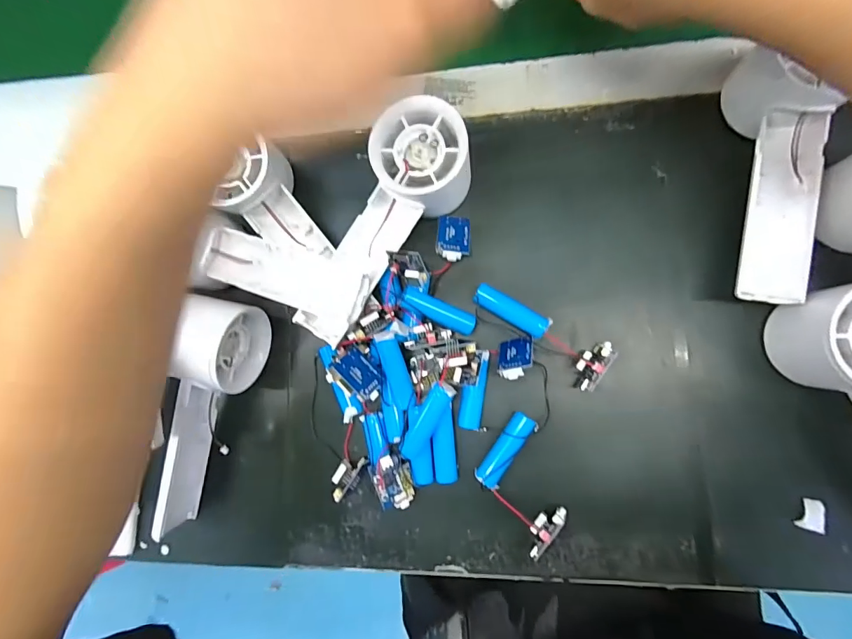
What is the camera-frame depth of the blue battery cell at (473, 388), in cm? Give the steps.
Edges: (481, 351), (470, 430)
True span parallel to the image plane ~ 5.3 cm
Apparent span = sqrt((481 - 470)**2 + (430 - 351)**2) = 80 px
Focal length ~ 420 px
Distance from the camera = focal length * true span / apparent span = 420 * 5.3 / 80 = 27.8 cm
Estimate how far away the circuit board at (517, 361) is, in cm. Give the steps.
Edges: (514, 338), (514, 380)
True span parallel to the image plane ~ 2.6 cm
Apparent span = 380 - 338 = 42 px
Distance from the camera = focal length * true span / apparent span = 420 * 2.6 / 42 = 26.0 cm
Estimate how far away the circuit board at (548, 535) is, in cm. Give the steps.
Edges: (565, 508), (529, 555)
True span parallel to the image plane ~ 3.7 cm
Apparent span = sqrt((565 - 529)**2 + (555 - 508)**2) = 59 px
Distance from the camera = focal length * true span / apparent span = 420 * 3.7 / 59 = 26.3 cm
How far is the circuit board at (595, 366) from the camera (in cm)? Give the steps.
Edges: (607, 341), (576, 388)
True span parallel to the image plane ~ 3.5 cm
Apparent span = sqrt((607 - 576)**2 + (388 - 341)**2) = 56 px
Distance from the camera = focal length * true span / apparent span = 420 * 3.5 / 56 = 26.2 cm
